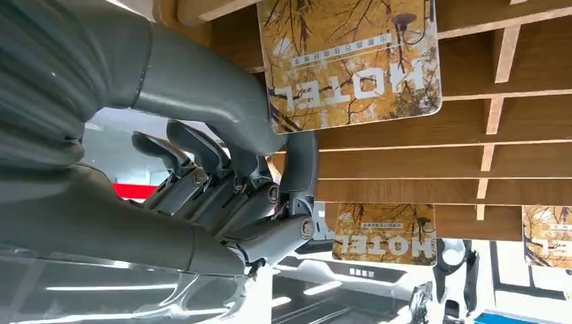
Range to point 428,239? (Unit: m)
0.157 metres
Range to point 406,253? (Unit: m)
0.158 metres
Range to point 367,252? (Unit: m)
0.166 metres
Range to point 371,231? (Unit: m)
0.172 metres
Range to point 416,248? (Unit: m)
0.158 metres
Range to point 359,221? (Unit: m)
0.177 metres
